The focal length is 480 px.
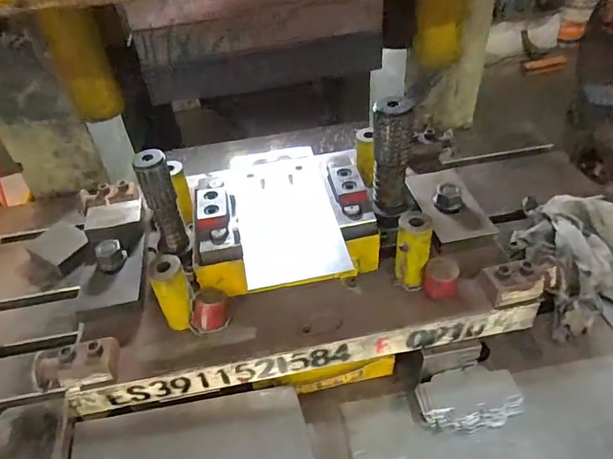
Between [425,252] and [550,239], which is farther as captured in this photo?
[550,239]

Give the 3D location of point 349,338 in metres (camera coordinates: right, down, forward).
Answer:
(0.052, 0.132, 0.587)

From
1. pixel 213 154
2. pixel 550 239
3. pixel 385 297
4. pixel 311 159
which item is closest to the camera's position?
pixel 385 297

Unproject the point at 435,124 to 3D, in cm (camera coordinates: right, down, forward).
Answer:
(29.6, -24.3, 111.2)

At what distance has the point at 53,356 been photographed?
0.556 meters

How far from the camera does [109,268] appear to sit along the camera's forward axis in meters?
0.664

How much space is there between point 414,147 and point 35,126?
75.0 cm

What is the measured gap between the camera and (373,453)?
1.991 ft

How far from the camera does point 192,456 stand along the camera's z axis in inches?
22.12

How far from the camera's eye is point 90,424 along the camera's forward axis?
0.552 metres

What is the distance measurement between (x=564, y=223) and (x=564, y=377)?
272 mm

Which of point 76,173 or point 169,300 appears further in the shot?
point 76,173

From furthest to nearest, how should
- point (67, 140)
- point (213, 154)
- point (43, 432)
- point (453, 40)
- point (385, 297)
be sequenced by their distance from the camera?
point (213, 154) → point (67, 140) → point (385, 297) → point (43, 432) → point (453, 40)

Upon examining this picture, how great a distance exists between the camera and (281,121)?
226.0 cm

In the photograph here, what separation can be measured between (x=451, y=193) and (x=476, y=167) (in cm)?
37.5

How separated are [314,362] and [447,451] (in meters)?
0.203

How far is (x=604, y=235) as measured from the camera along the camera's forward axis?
2.614 ft

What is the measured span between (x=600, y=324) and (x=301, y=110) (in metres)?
1.719

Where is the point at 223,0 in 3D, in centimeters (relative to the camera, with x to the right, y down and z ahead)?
(-7.0, -19.3, 39.9)

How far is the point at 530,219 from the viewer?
0.917m

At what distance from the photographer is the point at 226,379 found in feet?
1.909

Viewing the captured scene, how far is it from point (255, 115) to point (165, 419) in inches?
72.45

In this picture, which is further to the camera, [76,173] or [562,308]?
[76,173]
